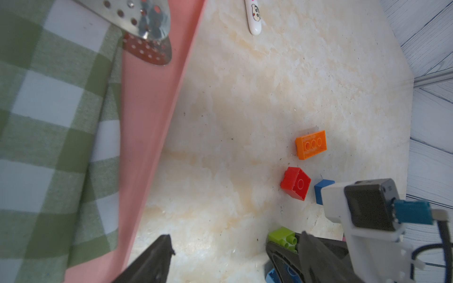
how far r the fingers from the orange long brick at 310,143
A: 8 in B: 15 in C: 28 in D: 54 in
A
